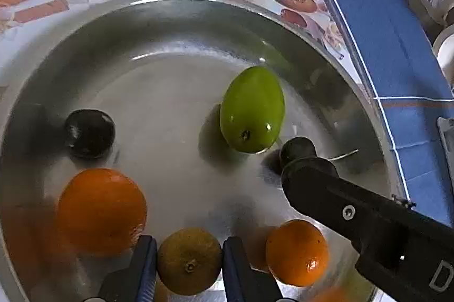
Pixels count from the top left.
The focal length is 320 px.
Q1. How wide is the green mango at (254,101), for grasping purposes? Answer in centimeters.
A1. The green mango at (254,101): about 3.4 centimeters.

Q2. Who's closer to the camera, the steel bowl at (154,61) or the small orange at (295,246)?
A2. Pretty sure it's the small orange.

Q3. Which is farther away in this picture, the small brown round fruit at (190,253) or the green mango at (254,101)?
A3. I think the green mango.

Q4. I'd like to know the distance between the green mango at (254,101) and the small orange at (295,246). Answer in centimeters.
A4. About 7.9 centimeters, straight-line.

